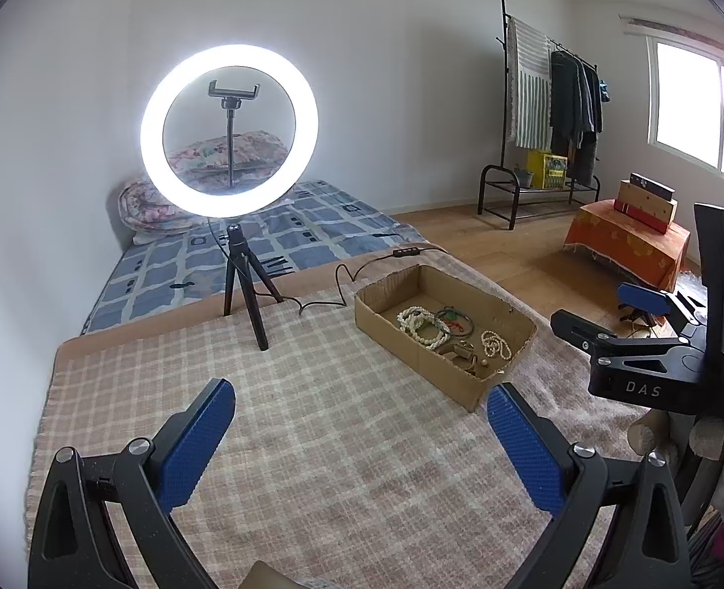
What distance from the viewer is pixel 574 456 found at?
0.06 m

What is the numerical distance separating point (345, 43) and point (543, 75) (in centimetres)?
139.4

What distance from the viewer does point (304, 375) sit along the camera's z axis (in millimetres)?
429

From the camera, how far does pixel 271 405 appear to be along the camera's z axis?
1.248 feet

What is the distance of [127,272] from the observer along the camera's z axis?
791mm

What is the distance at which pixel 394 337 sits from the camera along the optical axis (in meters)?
0.43

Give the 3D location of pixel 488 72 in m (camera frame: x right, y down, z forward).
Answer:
(0.963, -1.676, 1.717)

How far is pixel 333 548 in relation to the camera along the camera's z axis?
223mm

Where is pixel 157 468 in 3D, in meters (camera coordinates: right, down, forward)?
(-0.054, 0.046, 0.058)

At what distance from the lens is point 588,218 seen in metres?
1.32

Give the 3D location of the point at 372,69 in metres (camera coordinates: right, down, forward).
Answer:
(0.067, -1.321, 1.451)

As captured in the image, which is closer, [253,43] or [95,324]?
[95,324]

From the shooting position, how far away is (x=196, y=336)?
499mm

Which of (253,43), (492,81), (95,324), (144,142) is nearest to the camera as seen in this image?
(144,142)

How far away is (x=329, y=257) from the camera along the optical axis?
2.569ft

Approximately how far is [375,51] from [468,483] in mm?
1984

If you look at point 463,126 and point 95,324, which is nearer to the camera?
point 95,324

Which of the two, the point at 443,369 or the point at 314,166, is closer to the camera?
the point at 443,369

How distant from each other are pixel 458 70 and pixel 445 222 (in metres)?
1.13

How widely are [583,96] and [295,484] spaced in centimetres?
259.8

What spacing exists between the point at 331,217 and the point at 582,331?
1.00 metres

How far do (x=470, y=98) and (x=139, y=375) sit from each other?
93.75 inches

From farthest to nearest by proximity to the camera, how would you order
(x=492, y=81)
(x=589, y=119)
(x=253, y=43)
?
1. (x=492, y=81)
2. (x=589, y=119)
3. (x=253, y=43)
